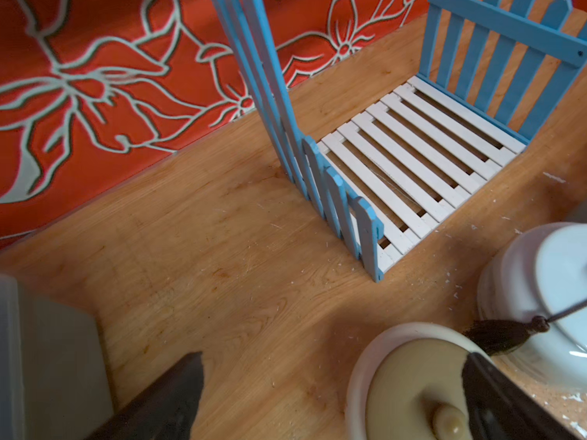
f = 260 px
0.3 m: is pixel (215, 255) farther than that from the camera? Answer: Yep.
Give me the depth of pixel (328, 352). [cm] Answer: 29.0 cm.
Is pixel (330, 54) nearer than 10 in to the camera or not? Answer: Nope.
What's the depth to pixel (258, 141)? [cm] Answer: 46.1 cm.
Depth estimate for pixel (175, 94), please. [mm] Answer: 450 mm.
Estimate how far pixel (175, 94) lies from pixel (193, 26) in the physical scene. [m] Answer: 0.099 m.
